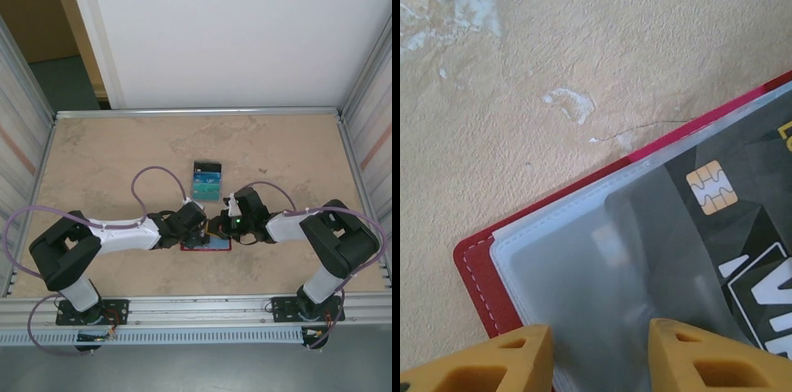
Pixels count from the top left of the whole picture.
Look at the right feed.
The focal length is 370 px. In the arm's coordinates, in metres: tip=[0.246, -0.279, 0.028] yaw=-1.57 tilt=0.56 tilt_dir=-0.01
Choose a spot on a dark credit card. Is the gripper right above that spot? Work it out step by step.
Dark credit card: at (770, 185)
Spot straight below the gripper: (598, 337)
Error right in the picture ≈ 0.038 m
Error up in the picture ≈ 0.037 m
Picture right, in the arm's axes = (cos(yaw), sin(yaw)) = (cos(-1.57), sin(-1.57)) = (0.001, -1.000)
Picture up, in the arm's axes = (-sin(yaw), cos(yaw)) = (1.000, 0.001)
Move = error right · picture right + error up · picture up = 0.038 · (0.001, -1.000) + 0.037 · (1.000, 0.001) = (0.037, -0.038) m
New position = tip + move = (0.246, -0.279) + (0.037, -0.038) = (0.283, -0.317) m
Length of the move = √(0.037² + (-0.038)²) = 0.053 m
Lined up (within 0.02 m)? 0.053 ≥ 0.02, so no
